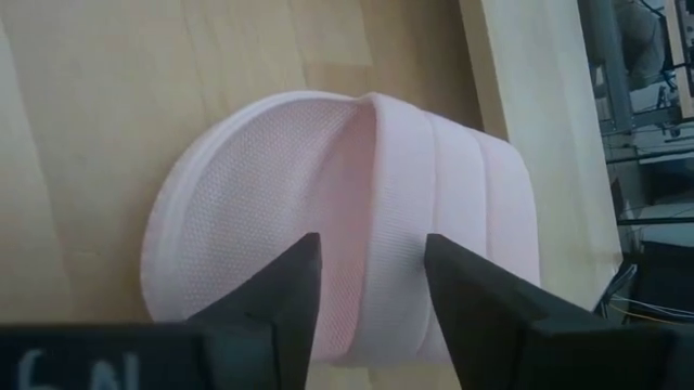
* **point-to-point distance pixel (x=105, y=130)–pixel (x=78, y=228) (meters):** 0.030
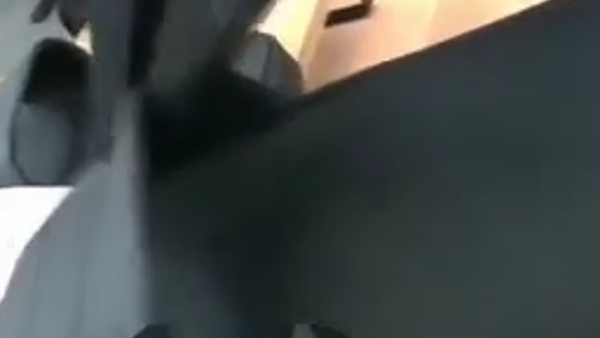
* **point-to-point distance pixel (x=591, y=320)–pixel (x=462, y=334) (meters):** 0.020
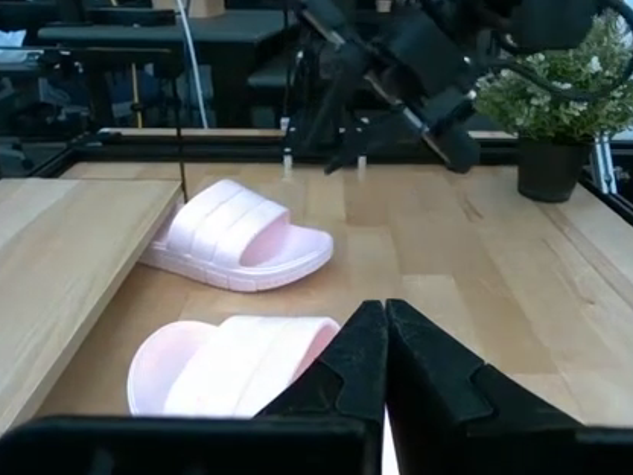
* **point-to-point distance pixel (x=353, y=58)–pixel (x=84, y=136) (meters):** 0.573
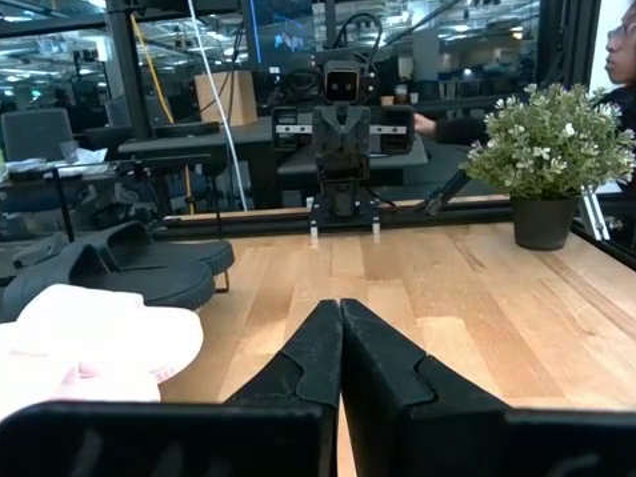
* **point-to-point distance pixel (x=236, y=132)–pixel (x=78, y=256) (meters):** 0.783
